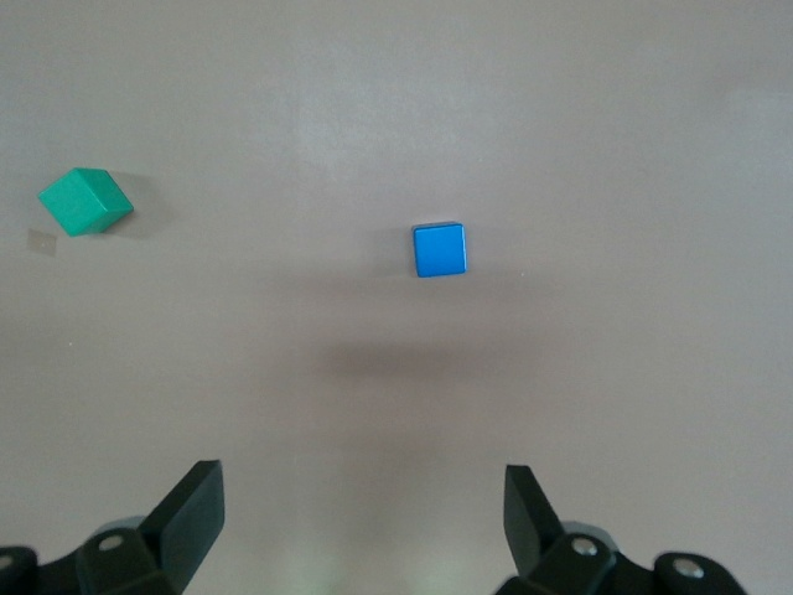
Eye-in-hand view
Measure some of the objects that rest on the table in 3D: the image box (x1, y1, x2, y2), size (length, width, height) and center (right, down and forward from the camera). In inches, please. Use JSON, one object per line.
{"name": "green cube", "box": [38, 169, 134, 237], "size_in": [2.2, 2.2, 2.0], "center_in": [-12.1, -3.8, 19.1]}

